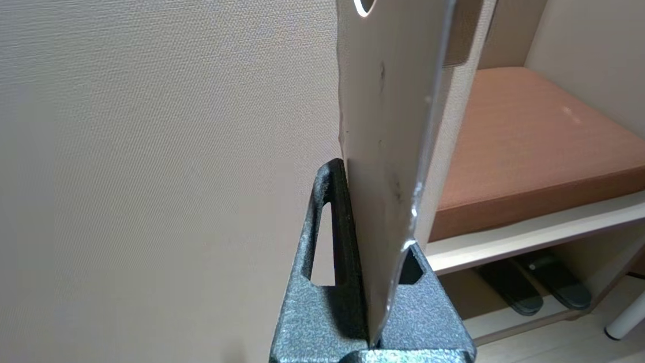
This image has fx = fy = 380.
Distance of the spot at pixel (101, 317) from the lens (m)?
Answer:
About 0.316m from the camera.
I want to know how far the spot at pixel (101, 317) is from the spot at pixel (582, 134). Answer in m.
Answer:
Estimated: 0.897m.
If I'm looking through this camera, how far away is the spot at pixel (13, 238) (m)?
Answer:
It's about 0.243m away.
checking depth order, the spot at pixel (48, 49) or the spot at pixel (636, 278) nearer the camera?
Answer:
The spot at pixel (48, 49).
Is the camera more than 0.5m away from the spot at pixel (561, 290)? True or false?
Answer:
true
